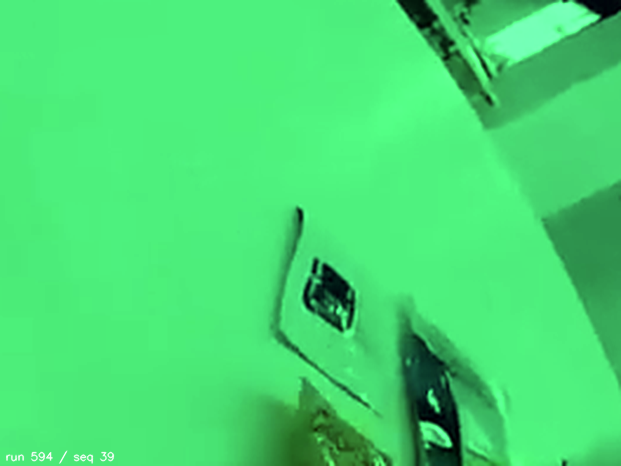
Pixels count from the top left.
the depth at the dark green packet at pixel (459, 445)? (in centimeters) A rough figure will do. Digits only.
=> 19
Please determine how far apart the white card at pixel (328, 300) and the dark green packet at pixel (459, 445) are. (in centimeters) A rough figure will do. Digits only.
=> 9
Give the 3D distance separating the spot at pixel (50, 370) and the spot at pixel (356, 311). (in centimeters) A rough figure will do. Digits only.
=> 12
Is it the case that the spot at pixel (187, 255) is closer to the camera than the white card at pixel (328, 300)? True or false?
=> True.
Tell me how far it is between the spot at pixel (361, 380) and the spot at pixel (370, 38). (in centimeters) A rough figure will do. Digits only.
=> 38
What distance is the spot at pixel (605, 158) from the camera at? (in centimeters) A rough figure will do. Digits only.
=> 245
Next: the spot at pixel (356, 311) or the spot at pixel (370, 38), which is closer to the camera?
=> spot at pixel (356, 311)
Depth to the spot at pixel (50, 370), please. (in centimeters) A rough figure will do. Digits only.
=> 8
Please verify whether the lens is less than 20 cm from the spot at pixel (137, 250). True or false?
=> True.
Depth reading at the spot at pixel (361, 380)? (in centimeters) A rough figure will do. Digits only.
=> 17
